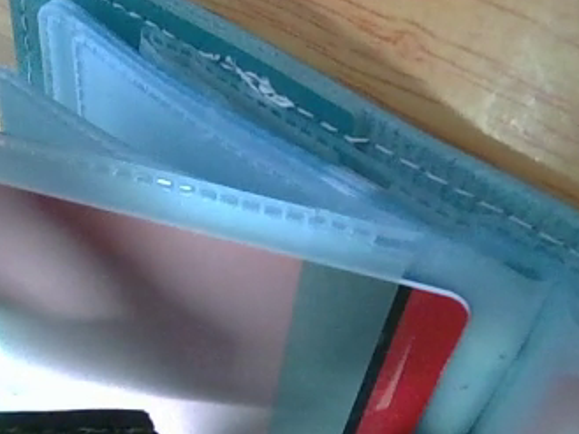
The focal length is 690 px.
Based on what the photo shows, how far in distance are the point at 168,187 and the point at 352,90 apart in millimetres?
22

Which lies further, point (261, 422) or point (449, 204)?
point (261, 422)

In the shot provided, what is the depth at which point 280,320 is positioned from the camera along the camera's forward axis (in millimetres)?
75

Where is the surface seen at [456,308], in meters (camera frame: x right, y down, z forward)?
(0.016, 0.009, 0.066)

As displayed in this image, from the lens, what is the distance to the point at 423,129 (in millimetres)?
70

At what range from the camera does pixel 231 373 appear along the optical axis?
0.272 feet

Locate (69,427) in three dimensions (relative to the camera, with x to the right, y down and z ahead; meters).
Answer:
(-0.023, 0.022, 0.069)

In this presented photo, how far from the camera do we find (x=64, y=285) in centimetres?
8.0

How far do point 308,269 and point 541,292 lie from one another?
2.2cm

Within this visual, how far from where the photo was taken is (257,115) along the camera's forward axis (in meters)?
0.08

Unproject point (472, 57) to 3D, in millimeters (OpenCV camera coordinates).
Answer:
(16, -14, 63)

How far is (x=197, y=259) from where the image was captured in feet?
0.24

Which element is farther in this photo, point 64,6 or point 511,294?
point 64,6

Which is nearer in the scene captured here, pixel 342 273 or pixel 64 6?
pixel 342 273

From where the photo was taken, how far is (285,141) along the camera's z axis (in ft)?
0.24

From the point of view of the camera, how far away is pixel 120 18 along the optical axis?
8.6cm

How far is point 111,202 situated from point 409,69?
1.28 inches

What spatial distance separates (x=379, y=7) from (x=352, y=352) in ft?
0.12

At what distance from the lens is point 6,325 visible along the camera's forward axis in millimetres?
88

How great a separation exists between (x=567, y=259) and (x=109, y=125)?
5.6 cm
